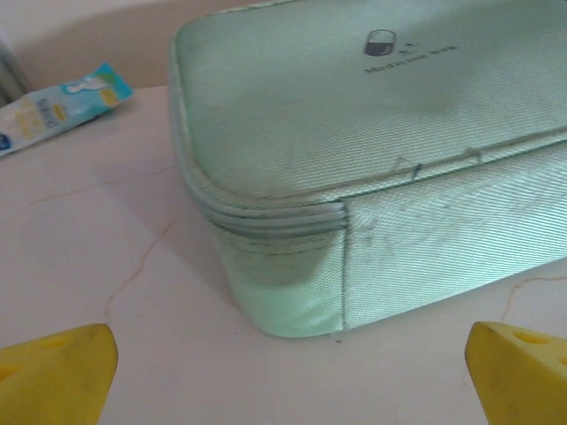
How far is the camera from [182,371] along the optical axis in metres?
0.167

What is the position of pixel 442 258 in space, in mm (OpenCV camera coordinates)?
(67, 20, 146)

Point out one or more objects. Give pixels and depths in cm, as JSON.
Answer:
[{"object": "mint-green square case", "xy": [372, 168], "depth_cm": 12.2}, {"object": "small blue-white packet", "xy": [58, 115], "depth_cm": 34.3}]

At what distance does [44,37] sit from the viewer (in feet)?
1.289

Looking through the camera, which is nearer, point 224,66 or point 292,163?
point 292,163

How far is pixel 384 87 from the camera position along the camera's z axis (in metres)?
0.164

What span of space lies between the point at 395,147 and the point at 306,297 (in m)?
0.069

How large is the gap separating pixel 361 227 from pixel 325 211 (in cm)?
1.5

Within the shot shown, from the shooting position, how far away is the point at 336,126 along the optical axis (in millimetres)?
142

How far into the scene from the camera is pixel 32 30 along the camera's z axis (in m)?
0.387

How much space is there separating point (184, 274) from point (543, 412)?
0.584 ft

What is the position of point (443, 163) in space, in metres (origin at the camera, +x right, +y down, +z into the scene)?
(0.057, -0.017, 0.124)

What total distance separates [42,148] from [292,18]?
261 millimetres

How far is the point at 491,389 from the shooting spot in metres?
0.084

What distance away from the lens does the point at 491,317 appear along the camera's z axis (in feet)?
0.559

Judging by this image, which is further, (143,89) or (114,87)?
(143,89)

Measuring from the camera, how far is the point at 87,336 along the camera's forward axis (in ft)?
0.275

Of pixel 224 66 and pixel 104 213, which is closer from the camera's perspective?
pixel 224 66
